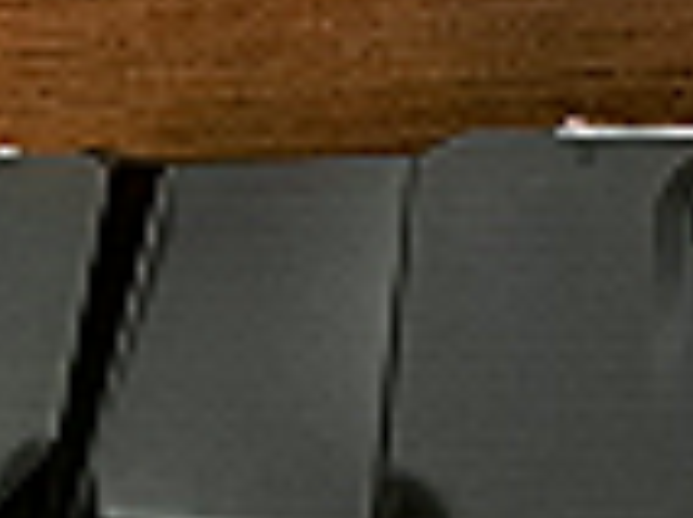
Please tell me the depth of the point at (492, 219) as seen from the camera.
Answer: 46.0 centimetres.
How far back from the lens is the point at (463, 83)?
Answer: 77.1 centimetres.
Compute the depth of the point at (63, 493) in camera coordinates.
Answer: 48.8 centimetres.
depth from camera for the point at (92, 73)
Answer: 84.3 centimetres.
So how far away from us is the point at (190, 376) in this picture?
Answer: 51.5 centimetres.
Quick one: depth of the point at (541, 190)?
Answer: 45.8 centimetres.
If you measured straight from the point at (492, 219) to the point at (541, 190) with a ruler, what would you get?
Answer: 2.9 centimetres.
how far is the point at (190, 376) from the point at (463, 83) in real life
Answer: 38.8 centimetres.
